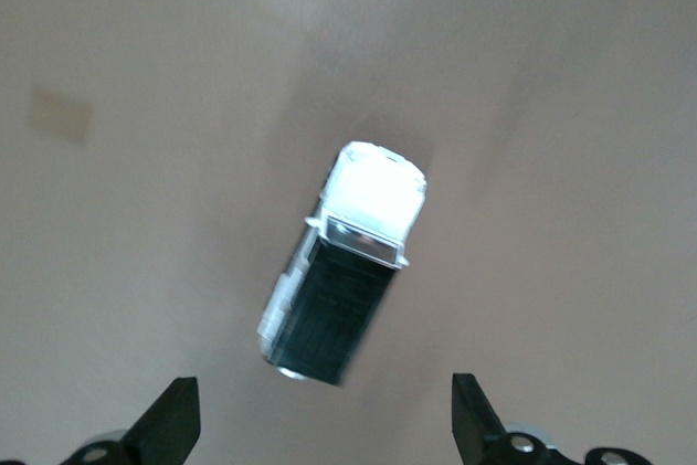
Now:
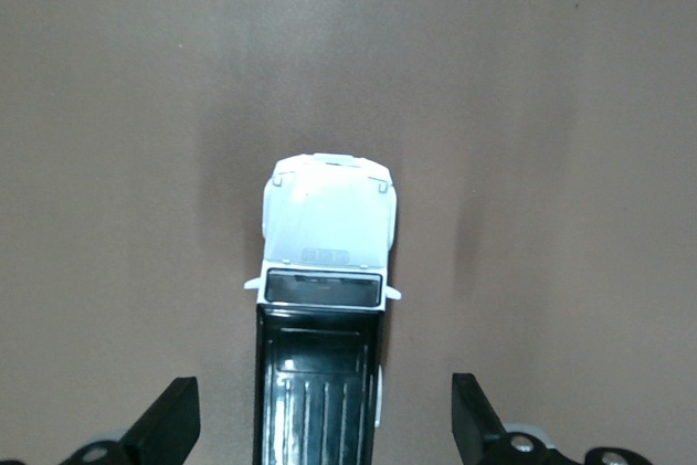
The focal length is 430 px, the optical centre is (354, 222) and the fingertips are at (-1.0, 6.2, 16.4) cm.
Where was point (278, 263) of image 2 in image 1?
[334, 214]
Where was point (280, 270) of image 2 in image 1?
[334, 218]
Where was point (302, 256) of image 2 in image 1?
[350, 215]
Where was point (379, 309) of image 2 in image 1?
[394, 266]
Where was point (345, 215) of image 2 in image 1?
[388, 197]
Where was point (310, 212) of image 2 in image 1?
[366, 187]
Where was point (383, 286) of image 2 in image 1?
[399, 254]
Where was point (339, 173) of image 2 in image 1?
[393, 167]
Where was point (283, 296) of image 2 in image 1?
[334, 237]
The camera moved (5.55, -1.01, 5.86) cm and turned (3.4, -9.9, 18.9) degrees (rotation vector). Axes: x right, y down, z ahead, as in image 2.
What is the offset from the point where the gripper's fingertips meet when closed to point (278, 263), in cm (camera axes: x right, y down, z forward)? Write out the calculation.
Same point in image 1: (334, 214)
Lens distortion: small
Corrected for the turn = (334, 214) rotated by (-3.4, 9.9, -18.9) degrees = (410, 234)
Parallax in x = 410 − 278 = 132 px
Pixels from centre = 410 − 354 = 56 px
Depth = (focal length × move right − pixels from centre × move ahead) / parallax = (430 × 5.55 − 56 × 5.86) / 132 = (2386.5 − 328.16) / 132 = 2058.34 / 132 = 15.6 cm
Right of the camera = (x − centre x) × depth / focal length = (278 − 354) × 15.6 / 430 = -2.8 cm
Down from the camera = (y − centre y) × depth / focal length = (263 − 222) × 15.6 / 430 = 1.5 cm
Offset = (right, down, depth) − fingertips = (-2.8, 1.5, 15.6) − (-1.0, 6.2, 16.4) = (-1.8, -4.7, -0.8) cm
If I closed now, would that point be between the fingertips? no
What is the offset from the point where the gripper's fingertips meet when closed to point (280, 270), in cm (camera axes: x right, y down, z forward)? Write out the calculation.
Same point in image 1: (334, 218)
Lens distortion: small
Corrected for the turn = (334, 218) rotated by (-3.4, 9.9, -18.9) degrees = (411, 238)
Parallax in x = 411 − 280 = 131 px
Pixels from centre = 411 − 354 = 57 px
Depth = (focal length × move right − pixels from centre × move ahead) / parallax = (430 × 5.55 − 57 × 5.86) / 131 = (2386.5 − 334.02) / 131 = 2052.48 / 131 = 15.7 cm
Right of the camera = (x − centre x) × depth / focal length = (280 − 354) × 15.7 / 430 = -2.7 cm
Down from the camera = (y − centre y) × depth / focal length = (270 − 222) × 15.7 / 430 = 1.8 cm
Offset = (right, down, depth) − fingertips = (-2.7, 1.8, 15.7) − (-1.0, 6.2, 16.4) = (-1.7, -4.4, -0.7) cm
If I closed now, would that point be between the fingertips? no
